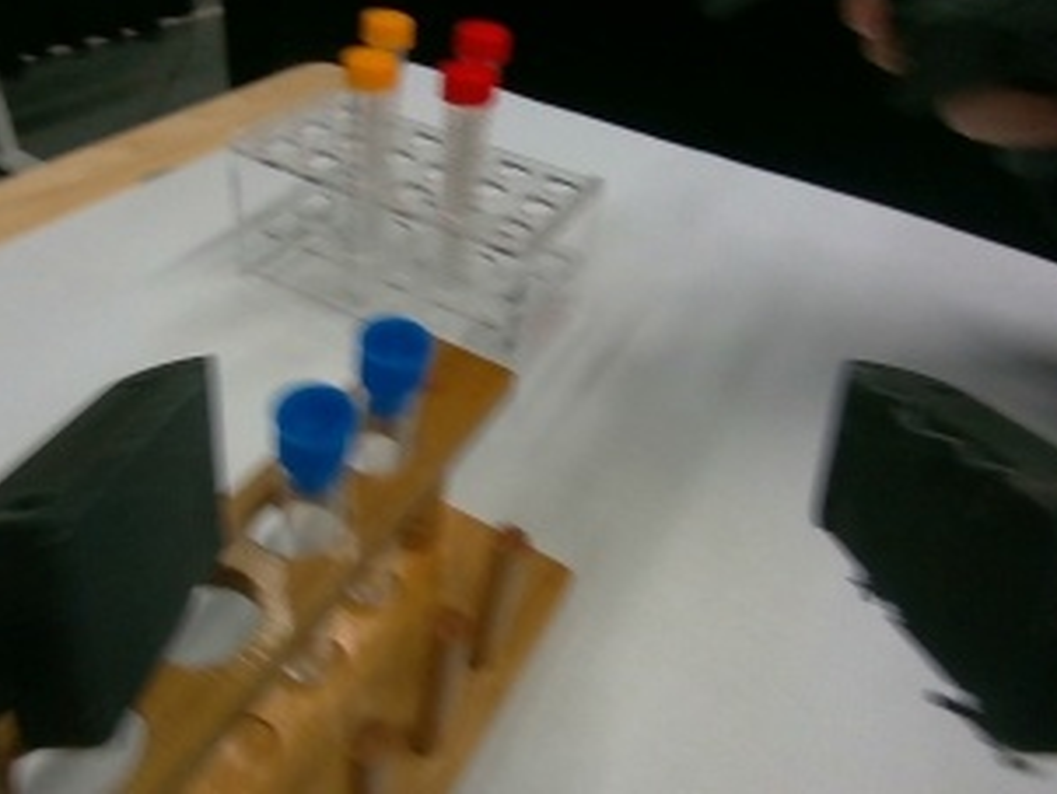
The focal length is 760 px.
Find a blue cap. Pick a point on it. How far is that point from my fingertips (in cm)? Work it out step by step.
Where the fingertips would meet: pixel (516, 425), depth ≈ 11.4 cm
Blue cap: pixel (397, 344), depth ≈ 16.4 cm
Forward = object depth - fingertip depth = 16.4 - 11.4 = 5.0 cm
Right of the fingertips ≈ -2.1 cm
Down from the fingertips ≈ -1.4 cm
Straight-line distance = sqrt(forward^2 + right^2 + down^2) = sqrt(5.0^2 + (-2.1)^2 + (-1.4)^2) = 5.6 cm
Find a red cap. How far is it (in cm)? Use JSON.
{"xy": [481, 36], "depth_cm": 31.8}
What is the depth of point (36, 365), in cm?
32.5
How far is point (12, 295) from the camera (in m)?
0.361
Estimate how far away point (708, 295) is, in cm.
41.2
